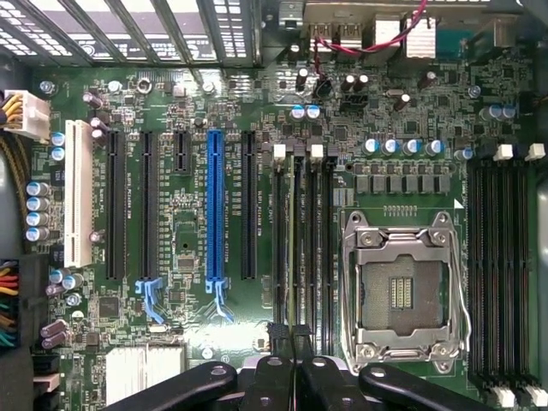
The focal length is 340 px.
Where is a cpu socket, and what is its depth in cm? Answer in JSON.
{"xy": [404, 312], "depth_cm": 21.0}
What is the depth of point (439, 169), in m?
0.215
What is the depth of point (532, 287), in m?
0.215
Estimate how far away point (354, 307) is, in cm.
21.0
